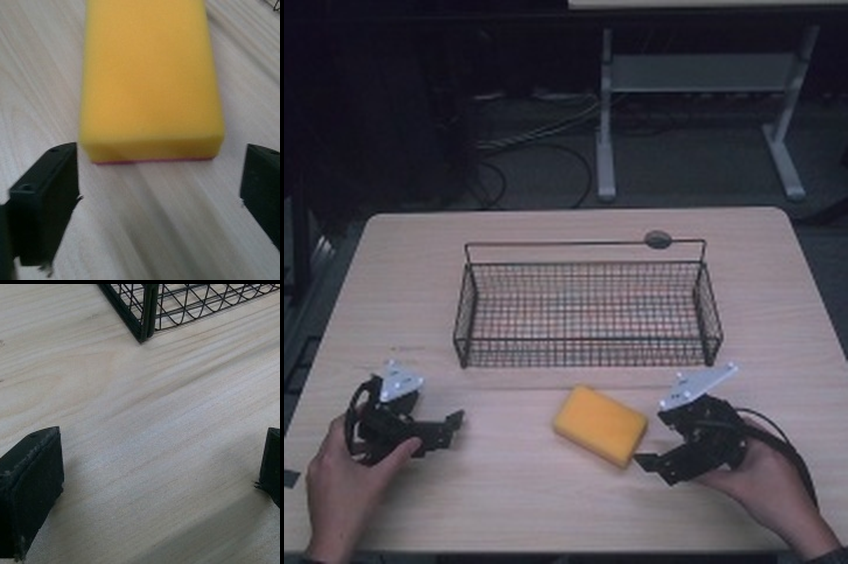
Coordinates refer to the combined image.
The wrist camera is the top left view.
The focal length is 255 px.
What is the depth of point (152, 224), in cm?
13.2
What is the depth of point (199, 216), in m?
0.131
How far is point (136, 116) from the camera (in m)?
0.124
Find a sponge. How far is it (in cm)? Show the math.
Location: (151, 75)
Edges: (83, 81), (216, 81)
Size in the image = 216 − 83 = 133 px
Real size ≈ 6.9 cm
Depth = focal length × real size ÷ size in the image = 255 × 6.9 ÷ 133 = 13.2 cm
